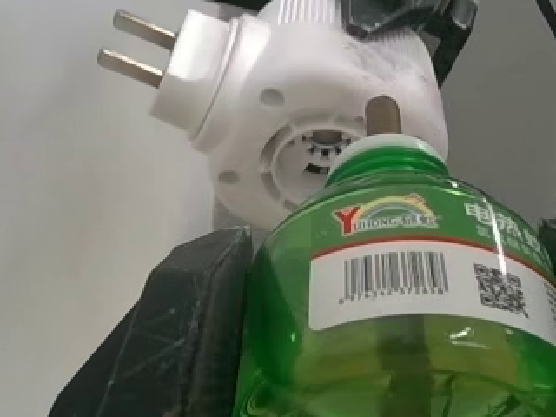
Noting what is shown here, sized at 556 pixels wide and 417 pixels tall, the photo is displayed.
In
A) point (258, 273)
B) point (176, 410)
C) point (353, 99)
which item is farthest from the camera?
point (353, 99)

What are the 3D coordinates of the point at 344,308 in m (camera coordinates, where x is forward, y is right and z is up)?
(0.070, 0.007, -0.010)

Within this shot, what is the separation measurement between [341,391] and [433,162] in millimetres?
43

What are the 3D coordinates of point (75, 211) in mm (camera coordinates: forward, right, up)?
(393, -112, -1)

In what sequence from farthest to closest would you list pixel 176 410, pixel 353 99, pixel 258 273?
pixel 353 99 → pixel 258 273 → pixel 176 410

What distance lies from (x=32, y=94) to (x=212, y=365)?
293 mm

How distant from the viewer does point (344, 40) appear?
16.2 cm

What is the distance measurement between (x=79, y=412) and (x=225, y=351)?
0.058ft

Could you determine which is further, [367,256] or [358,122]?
[358,122]

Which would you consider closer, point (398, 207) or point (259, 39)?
point (398, 207)

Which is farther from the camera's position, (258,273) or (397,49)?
(397,49)

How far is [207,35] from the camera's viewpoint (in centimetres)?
16.7

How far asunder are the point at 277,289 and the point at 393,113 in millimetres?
85

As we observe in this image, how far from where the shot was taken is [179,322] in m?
0.071

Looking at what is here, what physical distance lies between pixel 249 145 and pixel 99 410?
0.109 meters

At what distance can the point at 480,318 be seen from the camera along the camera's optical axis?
0.067 meters

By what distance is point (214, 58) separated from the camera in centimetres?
16.4

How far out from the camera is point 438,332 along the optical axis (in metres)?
0.066

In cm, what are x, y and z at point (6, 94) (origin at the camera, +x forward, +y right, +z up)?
(31.1, -11.9, 5.0)

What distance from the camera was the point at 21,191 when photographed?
333 mm

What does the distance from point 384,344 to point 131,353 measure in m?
0.024

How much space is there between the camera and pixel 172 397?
0.204 ft

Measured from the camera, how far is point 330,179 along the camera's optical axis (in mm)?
105
